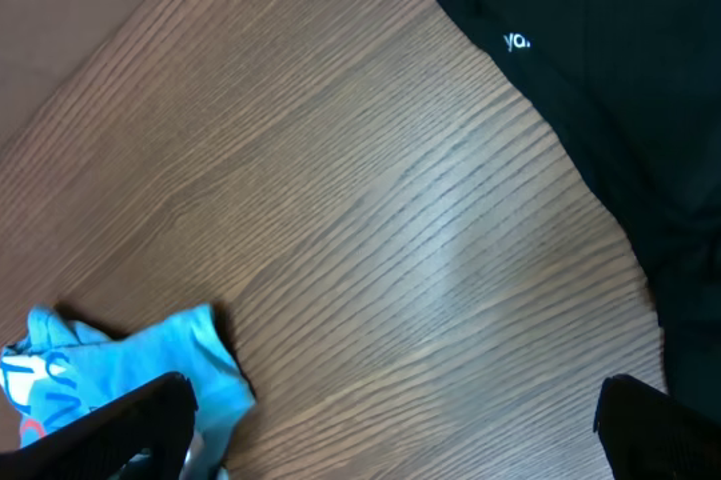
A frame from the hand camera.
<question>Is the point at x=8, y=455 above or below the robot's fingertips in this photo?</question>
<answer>In the photo, the point at x=8, y=455 is below the robot's fingertips.</answer>
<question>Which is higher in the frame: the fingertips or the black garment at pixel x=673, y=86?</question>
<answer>The black garment at pixel x=673, y=86 is higher in the frame.</answer>
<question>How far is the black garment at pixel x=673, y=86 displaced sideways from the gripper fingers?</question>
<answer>For the black garment at pixel x=673, y=86: 17.0 cm to the right.</answer>
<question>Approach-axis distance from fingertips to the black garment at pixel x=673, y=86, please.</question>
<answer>I'd say 20.9 cm.</answer>
